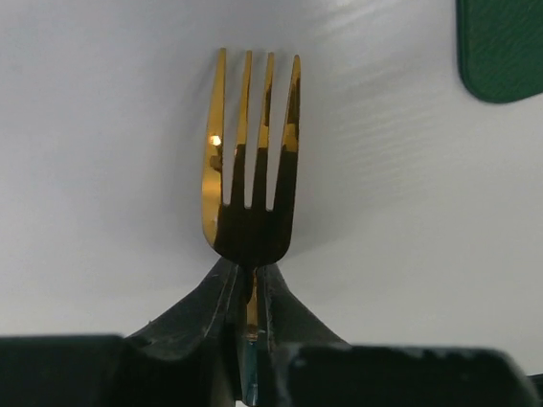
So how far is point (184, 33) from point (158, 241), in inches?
2.9
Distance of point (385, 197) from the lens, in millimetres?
134
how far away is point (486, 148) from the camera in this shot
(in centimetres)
12.2
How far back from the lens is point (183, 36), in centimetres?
9.7
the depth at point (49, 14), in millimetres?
92
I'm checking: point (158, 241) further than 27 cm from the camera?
no
